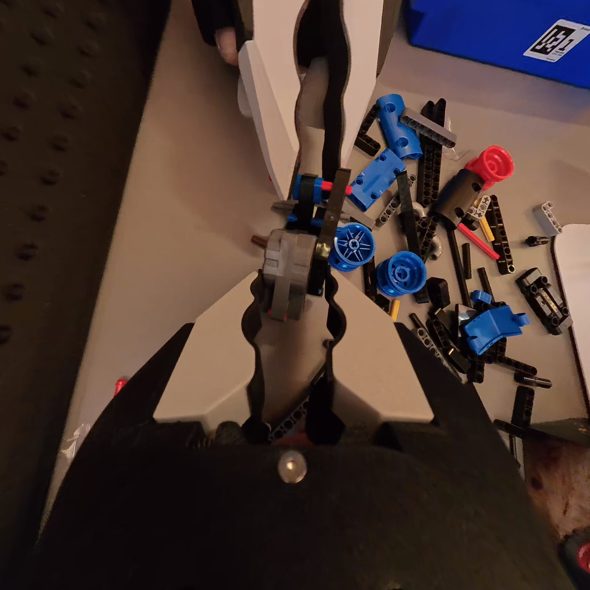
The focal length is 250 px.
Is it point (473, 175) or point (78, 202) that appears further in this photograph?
point (473, 175)

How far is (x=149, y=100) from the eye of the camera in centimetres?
17.6

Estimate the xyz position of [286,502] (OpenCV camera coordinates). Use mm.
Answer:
(-1, 37, 44)

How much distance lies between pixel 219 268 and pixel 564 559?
29.7cm

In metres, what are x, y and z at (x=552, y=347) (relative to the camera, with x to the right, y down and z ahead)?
(0.223, 0.045, 0.215)

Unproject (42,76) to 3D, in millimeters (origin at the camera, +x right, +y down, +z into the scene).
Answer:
(-147, -128, 145)

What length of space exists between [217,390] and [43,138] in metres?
0.18

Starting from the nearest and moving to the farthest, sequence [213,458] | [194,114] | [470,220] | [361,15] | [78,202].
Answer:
[213,458] → [361,15] → [78,202] → [194,114] → [470,220]

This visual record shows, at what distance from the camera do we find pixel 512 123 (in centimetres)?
24.9

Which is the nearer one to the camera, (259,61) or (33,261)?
(259,61)

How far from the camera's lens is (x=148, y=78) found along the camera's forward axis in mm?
175

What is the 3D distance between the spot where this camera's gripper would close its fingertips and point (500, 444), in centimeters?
11.7

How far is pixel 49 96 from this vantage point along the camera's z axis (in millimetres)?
144

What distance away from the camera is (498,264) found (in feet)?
0.71

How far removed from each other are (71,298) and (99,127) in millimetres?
104

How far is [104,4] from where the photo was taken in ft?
0.52

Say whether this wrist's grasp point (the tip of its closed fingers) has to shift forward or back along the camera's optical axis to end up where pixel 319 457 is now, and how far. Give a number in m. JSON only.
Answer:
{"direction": "back", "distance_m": 0.101}

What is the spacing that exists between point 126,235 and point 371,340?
0.16 metres

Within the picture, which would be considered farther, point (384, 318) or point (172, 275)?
point (172, 275)

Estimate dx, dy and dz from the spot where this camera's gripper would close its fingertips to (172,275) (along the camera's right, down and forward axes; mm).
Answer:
(-81, 2, 9)

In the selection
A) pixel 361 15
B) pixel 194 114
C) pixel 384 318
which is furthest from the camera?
pixel 194 114

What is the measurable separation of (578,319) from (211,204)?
327 millimetres

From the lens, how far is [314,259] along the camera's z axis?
0.439 feet

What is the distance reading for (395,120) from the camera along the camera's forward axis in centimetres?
20.7

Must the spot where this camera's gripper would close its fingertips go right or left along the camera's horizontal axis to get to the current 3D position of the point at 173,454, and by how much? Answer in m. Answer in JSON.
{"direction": "left", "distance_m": 0.027}

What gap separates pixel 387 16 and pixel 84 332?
233 mm

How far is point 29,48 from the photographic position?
0.14 meters
